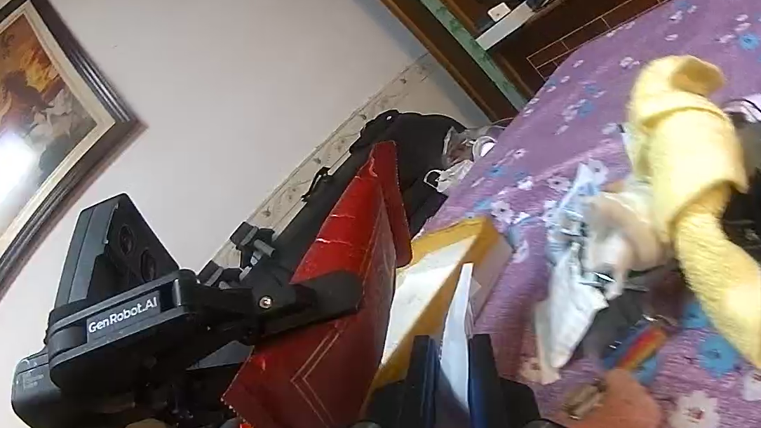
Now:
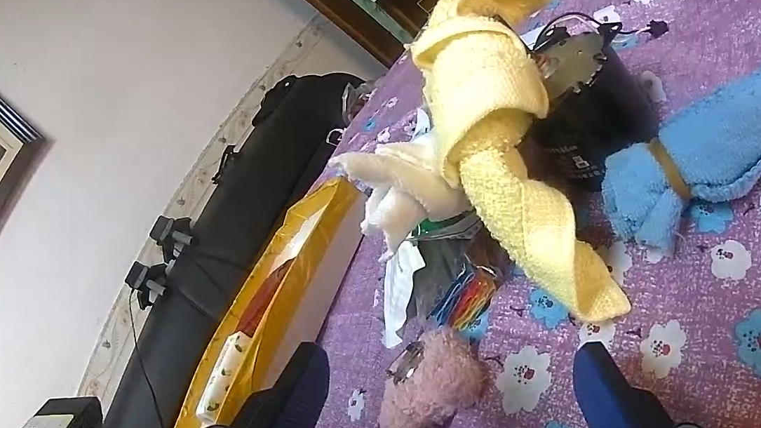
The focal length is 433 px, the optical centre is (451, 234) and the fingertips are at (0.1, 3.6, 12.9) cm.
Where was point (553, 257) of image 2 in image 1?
[745, 311]
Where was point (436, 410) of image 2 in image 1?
out of view
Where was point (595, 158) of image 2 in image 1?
out of view
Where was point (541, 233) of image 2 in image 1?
[738, 290]
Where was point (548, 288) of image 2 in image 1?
[733, 338]
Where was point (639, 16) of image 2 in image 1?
out of view
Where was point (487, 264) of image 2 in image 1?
[670, 314]
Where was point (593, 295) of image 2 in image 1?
out of view
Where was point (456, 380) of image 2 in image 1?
[646, 416]
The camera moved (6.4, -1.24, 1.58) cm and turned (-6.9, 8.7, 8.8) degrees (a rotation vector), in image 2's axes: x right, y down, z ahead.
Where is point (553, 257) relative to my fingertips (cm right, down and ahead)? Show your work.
Same point in image 1: (745, 311)
Lens distortion: too large to triangulate
Estimated depth ≈ 14.7 cm
Right of the camera = (x − centre x) × depth / focal length = (553 − 451) × 14.7 / 433 = 3.5 cm
Down from the camera = (y − centre y) × depth / focal length = (257 − 234) × 14.7 / 433 = 0.8 cm
From the fingertips = (right, down, depth) − fingertips = (3.5, 0.8, 14.7) − (0.1, 3.6, 12.9) = (3.4, -2.8, 1.8) cm
Between the fingers? no
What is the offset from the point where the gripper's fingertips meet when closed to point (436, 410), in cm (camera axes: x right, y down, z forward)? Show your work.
Same point in image 1: out of view, so can't triangulate
Estimated depth ≈ 16.7 cm
Right of the camera ≈ -0.6 cm
Down from the camera ≈ 7.2 cm
From the fingertips = (right, down, depth) − fingertips = (-0.6, 7.2, 16.7) − (0.1, 3.6, 12.9) = (-0.7, 3.6, 3.8) cm
Between the fingers? no
